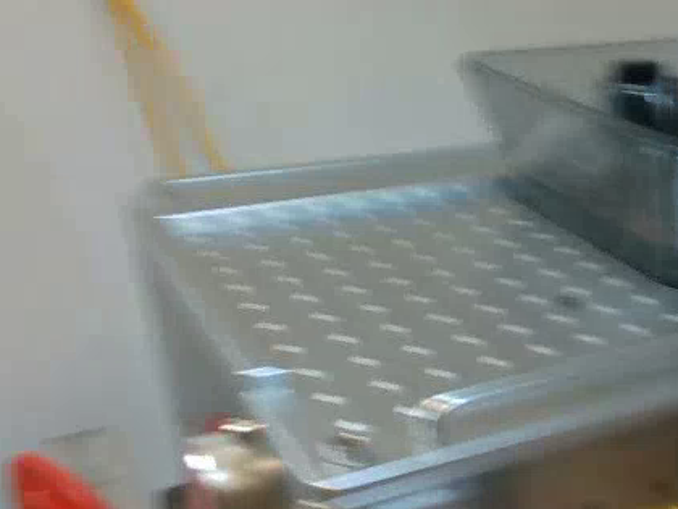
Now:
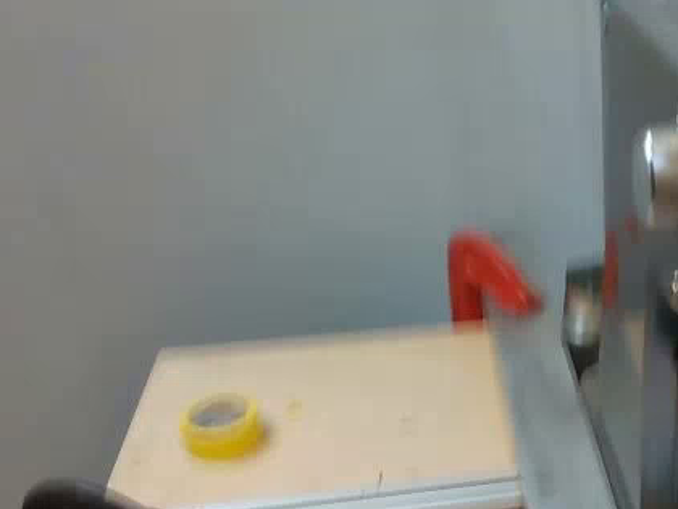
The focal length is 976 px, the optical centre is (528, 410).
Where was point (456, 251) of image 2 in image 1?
[18, 474]
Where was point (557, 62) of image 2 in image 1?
[127, 253]
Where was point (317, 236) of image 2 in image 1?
out of view
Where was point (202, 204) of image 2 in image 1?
out of view
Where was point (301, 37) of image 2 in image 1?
out of view
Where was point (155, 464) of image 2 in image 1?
out of view
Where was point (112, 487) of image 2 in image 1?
out of view
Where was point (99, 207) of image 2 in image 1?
out of view
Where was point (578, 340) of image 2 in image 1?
out of view
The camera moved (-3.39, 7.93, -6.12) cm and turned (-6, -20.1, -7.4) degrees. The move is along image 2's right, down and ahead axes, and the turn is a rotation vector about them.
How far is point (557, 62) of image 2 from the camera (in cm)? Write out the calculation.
Match in image 1: (127, 253)
Lens distortion: small
Without the rotation = (127, 253) rotated by (6, 20.1, 7.4) degrees = (513, 134)
Disparity in y = 134 - 62 = 72 px
Pixels from centre = 134 - 410 = -276 px
Depth = (focal length * move down - pixels from centre * move ahead) / disparity = (976 * 7.93 - (-276) * (-6.12)) / 72 = (7739.68 - 1689.12) / 72 = 6050.56 / 72 = 84.0 cm
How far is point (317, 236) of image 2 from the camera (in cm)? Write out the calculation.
Match in image 1: out of view, so can't triangulate
Depth by eye ≈ 91.3 cm
